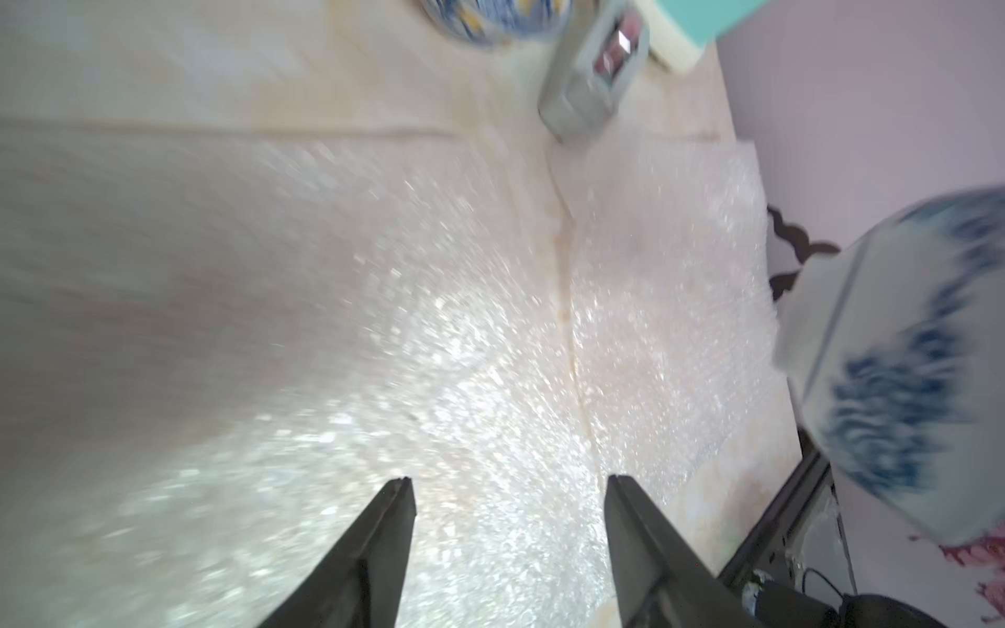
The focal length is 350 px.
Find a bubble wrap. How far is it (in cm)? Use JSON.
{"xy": [675, 325], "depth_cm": 34.3}
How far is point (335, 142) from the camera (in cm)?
18.4
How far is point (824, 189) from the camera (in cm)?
47.1
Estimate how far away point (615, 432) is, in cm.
27.6
